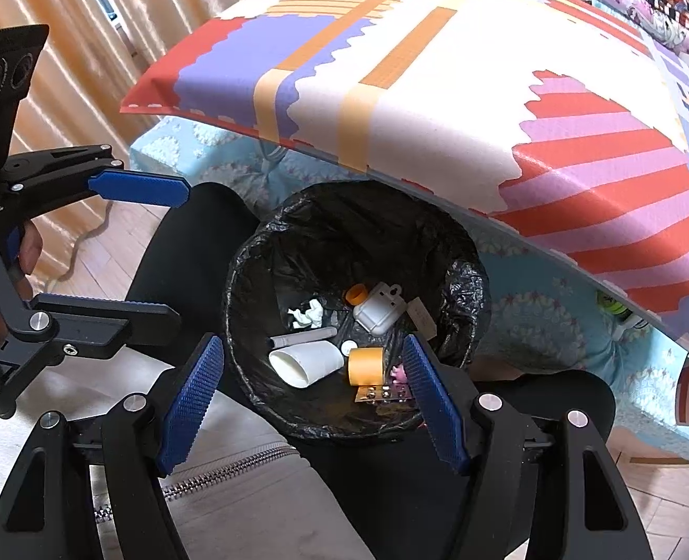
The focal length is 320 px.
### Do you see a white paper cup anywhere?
Yep

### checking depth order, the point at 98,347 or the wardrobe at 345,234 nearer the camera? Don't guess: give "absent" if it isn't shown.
absent

